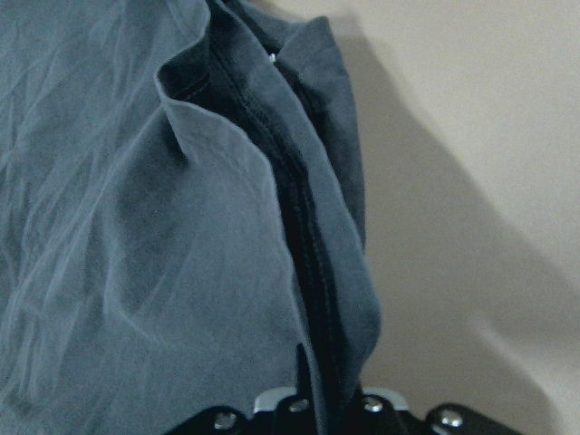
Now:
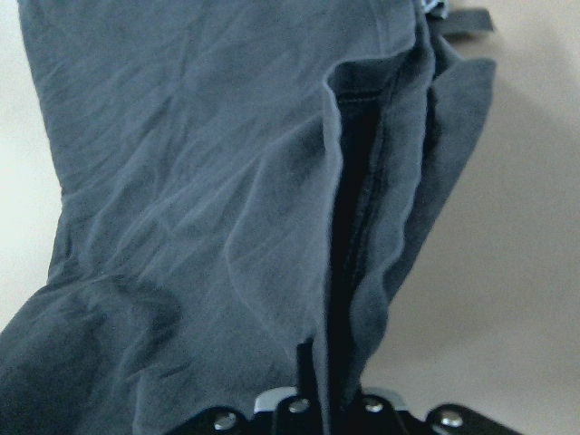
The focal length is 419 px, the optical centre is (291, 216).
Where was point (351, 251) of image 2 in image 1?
moved
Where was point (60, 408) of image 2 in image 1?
out of view
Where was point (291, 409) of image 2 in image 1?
on the gripper
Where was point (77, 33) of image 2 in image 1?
out of view
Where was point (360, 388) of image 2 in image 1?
on the gripper
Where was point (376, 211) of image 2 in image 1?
moved
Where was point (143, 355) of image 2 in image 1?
out of view
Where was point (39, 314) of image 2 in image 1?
out of view
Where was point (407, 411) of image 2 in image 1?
on the gripper
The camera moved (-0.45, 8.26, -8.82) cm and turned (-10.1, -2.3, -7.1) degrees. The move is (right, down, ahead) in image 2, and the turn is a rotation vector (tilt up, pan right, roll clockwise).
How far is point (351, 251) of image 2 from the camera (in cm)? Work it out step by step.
In image 1: it moved, so can't triangulate
Estimated depth ≈ 16.9 cm
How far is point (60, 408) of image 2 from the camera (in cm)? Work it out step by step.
In image 1: out of view, so can't triangulate
Estimated depth ≈ 22.6 cm
